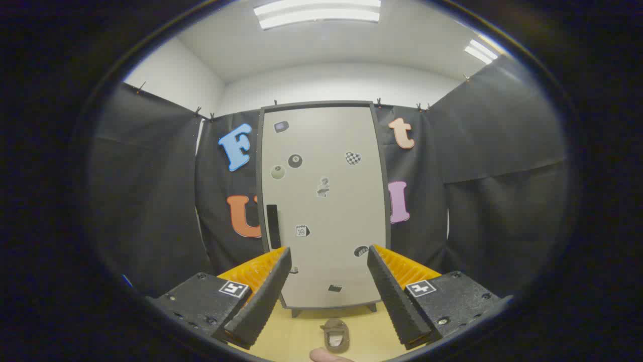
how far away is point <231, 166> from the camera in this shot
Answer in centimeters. 104.2 cm
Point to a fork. not found
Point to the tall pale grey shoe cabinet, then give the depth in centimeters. <324, 201>, 48.4 cm
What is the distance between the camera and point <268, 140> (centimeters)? 49.9 cm
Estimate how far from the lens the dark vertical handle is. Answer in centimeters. 46.1 cm
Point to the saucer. not in the image
